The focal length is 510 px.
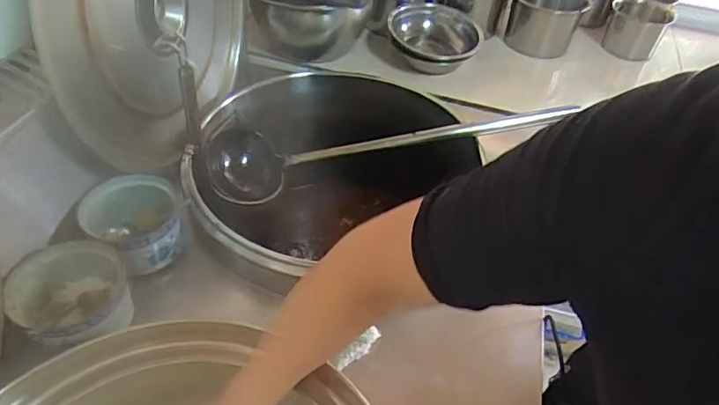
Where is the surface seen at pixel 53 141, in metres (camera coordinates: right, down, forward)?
(-0.361, -0.072, 0.606)

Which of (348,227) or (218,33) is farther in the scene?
(348,227)

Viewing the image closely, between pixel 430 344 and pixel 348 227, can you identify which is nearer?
pixel 430 344

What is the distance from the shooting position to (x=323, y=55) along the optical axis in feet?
3.78

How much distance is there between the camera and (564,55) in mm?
1270

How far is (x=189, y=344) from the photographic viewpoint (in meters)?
0.60

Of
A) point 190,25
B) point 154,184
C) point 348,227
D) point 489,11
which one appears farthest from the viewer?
point 489,11

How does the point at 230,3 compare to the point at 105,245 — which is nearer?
the point at 105,245

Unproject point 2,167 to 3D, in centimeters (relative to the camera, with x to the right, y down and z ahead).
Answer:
(-41.5, -4.0, 59.7)

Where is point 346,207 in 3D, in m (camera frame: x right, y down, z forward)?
(-0.028, 0.011, 1.127)

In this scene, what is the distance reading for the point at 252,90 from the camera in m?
0.91

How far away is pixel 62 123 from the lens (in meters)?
0.60

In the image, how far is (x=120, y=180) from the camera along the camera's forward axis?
68.6 centimetres

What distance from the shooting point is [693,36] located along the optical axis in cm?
128.1

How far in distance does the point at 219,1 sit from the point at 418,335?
69.6cm

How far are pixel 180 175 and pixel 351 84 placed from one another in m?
0.37

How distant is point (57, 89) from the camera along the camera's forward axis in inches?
23.15

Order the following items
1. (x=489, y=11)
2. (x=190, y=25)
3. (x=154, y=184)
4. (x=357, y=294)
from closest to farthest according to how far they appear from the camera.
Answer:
(x=357, y=294), (x=154, y=184), (x=190, y=25), (x=489, y=11)

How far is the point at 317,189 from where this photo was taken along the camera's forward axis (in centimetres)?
113.5

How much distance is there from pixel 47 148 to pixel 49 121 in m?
0.04

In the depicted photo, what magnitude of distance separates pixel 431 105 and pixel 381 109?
96mm

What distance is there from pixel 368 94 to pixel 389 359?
53.2cm

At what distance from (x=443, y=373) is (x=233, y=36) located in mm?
768
